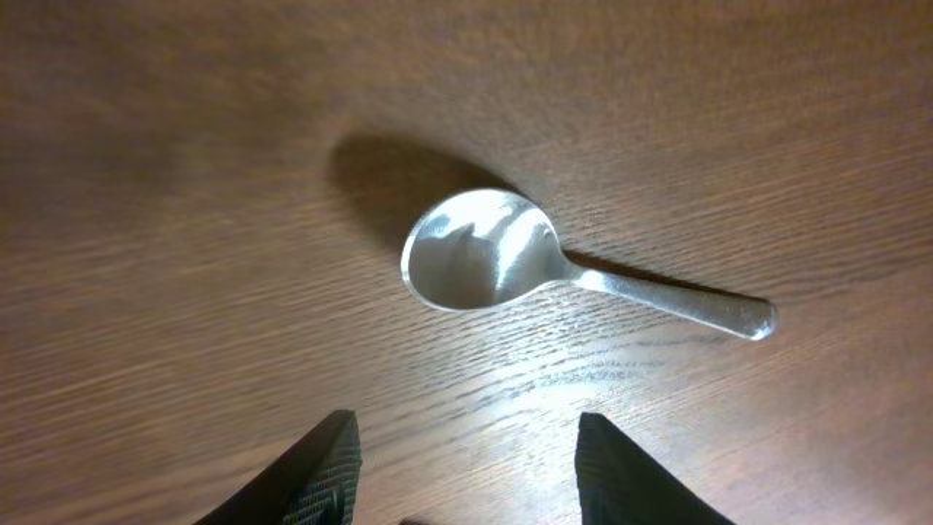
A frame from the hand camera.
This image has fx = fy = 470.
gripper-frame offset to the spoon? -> right: 0.3 in; up: 0.4 in; forward: 2.7 in
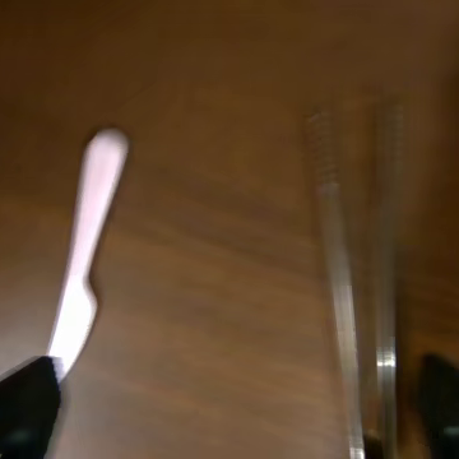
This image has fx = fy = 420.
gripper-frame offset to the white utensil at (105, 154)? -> left: 3.3 in; up: 0.1 in; forward: 7.0 in
